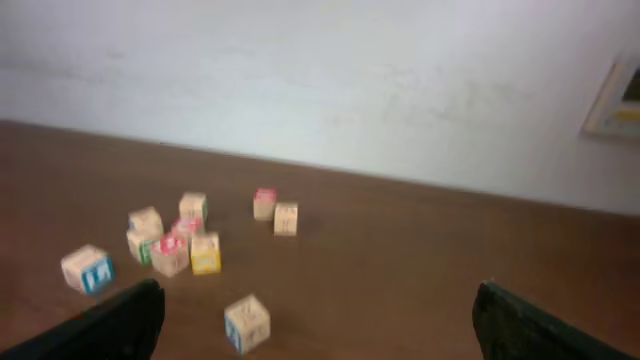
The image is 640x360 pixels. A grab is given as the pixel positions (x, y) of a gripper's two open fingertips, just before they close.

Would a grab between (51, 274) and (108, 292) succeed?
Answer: Yes

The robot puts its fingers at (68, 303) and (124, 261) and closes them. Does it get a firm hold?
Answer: Yes

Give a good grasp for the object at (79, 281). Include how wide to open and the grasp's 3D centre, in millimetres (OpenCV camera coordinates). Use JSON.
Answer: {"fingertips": [[54, 296], [121, 259]], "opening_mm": 68, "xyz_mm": [-245, 106, 348]}

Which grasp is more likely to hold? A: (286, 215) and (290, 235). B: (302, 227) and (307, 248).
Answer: A

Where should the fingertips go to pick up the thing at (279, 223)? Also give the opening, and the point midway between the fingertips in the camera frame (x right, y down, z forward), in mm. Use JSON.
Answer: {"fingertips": [[268, 224], [302, 224]], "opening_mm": 48, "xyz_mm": [-45, 65, 464]}

